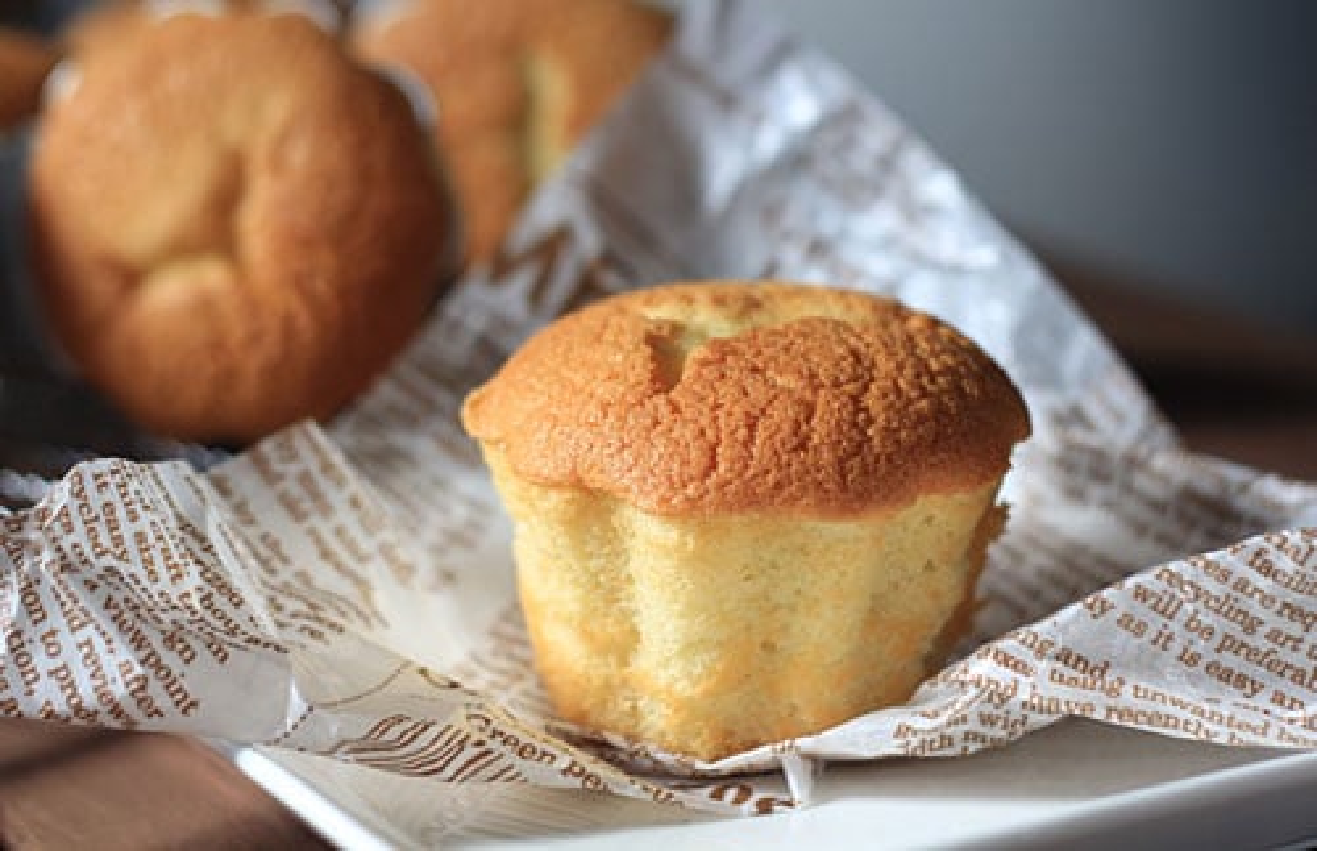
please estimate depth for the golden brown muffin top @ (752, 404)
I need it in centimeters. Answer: 36.2
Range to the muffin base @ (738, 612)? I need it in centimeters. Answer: 36.3
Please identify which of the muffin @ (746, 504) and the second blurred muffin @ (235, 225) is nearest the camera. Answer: muffin
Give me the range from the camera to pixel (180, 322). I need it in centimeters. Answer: 47.4
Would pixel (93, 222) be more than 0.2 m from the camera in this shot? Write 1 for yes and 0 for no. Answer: 1
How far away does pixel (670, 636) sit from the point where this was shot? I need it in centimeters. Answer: 36.7
